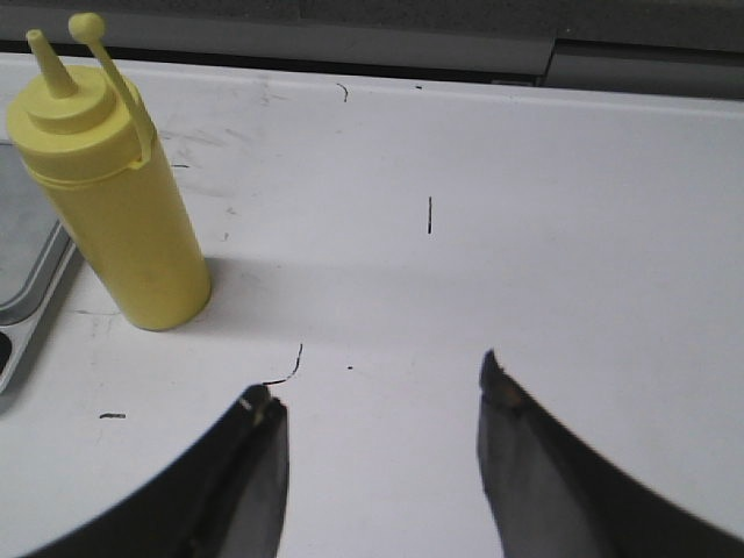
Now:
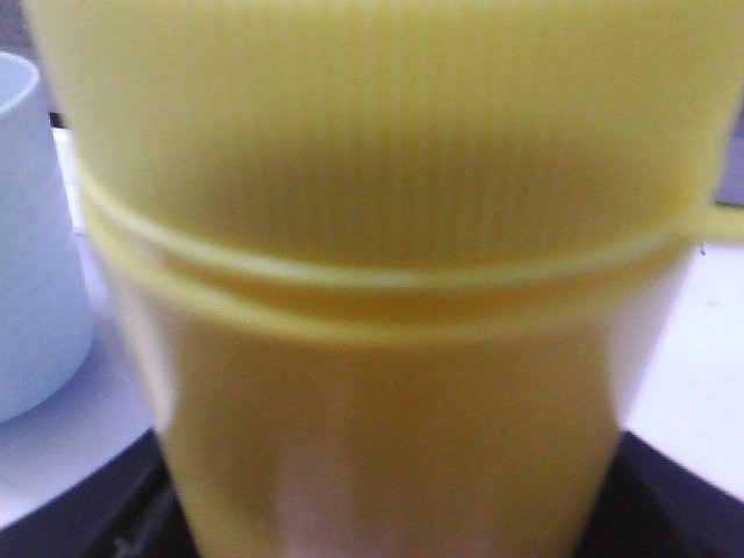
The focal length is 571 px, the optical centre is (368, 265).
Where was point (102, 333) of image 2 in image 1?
[15, 190]
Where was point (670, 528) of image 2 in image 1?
on the gripper
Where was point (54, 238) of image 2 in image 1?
out of view
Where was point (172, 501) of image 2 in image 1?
on the gripper
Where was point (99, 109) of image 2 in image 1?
out of view
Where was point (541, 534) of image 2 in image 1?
on the gripper
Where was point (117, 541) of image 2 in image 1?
on the gripper
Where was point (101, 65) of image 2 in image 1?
out of view
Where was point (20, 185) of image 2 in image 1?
out of view
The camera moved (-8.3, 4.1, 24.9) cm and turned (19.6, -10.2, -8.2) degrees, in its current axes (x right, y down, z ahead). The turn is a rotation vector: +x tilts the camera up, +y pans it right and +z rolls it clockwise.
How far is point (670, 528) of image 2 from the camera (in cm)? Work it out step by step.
Match in image 1: it moves with the camera, so can't triangulate
Depth by eye ≈ 6.1 cm
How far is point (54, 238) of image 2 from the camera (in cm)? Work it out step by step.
Match in image 1: out of view, so can't triangulate
Depth by eye ≈ 14.6 cm
